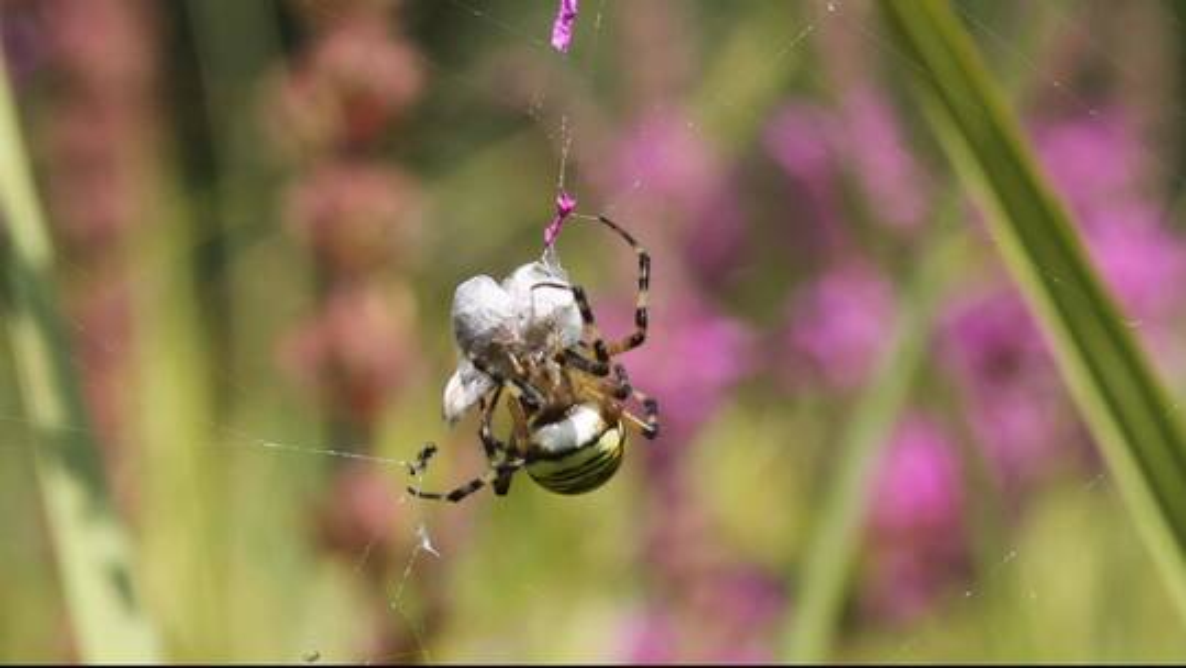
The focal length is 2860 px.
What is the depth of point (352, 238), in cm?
36.1
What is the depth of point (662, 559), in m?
0.410
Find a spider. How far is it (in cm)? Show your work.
Location: (543, 379)
Endpoints: (534, 480), (600, 216)
Size in the image = √((600 - 534)² + (480 - 216)²) = 272 px
Actual size ≈ 2.7 cm
Distance = focal length · actual size / size in the image = 2860 · 2.7 / 272 = 28.4 cm
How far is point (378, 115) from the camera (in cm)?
36.1
